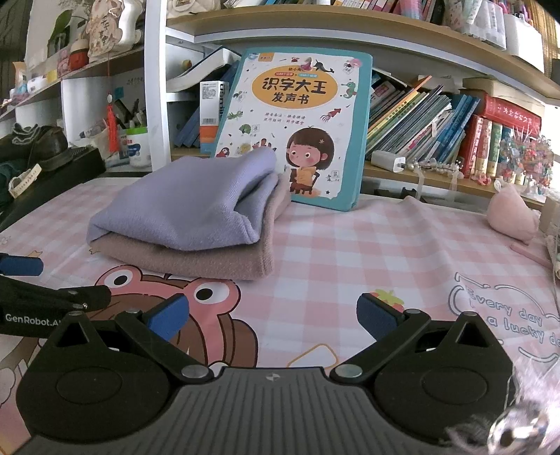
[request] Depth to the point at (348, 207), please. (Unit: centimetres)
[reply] 35.4 centimeters
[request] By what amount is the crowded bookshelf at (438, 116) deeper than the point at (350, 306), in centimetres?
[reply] 20.7 centimeters
